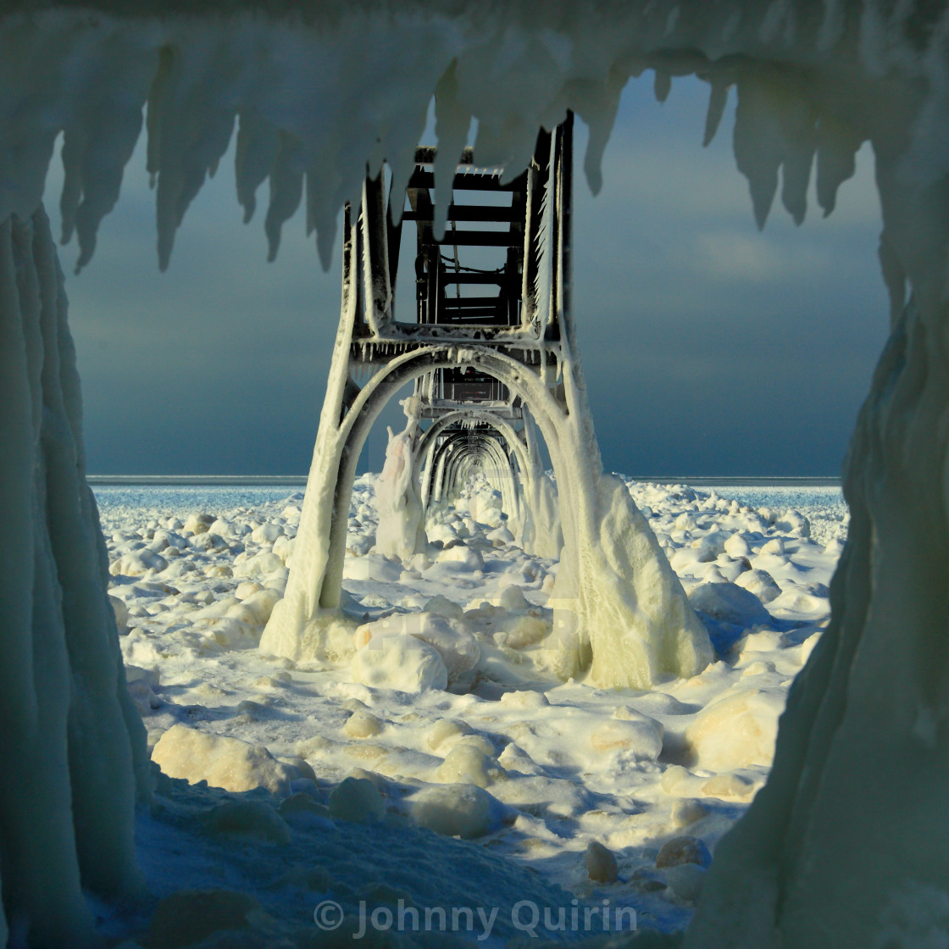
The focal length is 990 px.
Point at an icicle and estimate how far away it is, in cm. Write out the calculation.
Position in the image: (283, 192)
Opposite edges: (271, 260), (291, 139)
Apparent size = √((291 − 271)² + (260 − 139)²) = 123 px
True size ≈ 41.6 cm
Distance from the camera = focal length × true size / apparent size = 990 × 41.6 / 123 = 334.8 cm
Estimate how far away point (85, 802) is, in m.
3.825
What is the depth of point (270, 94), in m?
3.275
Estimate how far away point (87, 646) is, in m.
3.940
